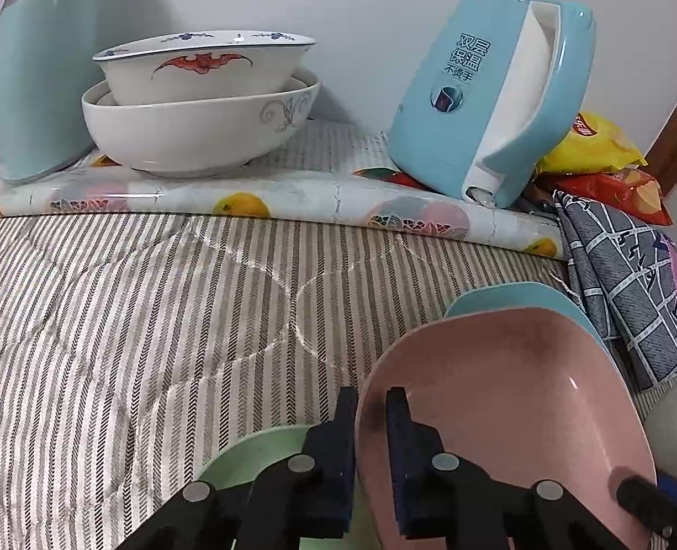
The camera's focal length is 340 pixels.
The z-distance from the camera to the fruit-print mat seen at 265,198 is 21.4cm.
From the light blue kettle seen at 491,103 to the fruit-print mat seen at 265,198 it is 18.0cm.
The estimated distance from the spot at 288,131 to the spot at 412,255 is 12.6cm.
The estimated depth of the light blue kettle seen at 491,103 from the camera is 21.6cm.
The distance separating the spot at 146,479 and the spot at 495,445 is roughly 15.8cm.
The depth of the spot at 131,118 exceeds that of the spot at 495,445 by 3.3cm.
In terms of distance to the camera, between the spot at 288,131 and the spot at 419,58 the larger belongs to the spot at 419,58.
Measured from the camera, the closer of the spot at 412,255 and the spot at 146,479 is the spot at 146,479.
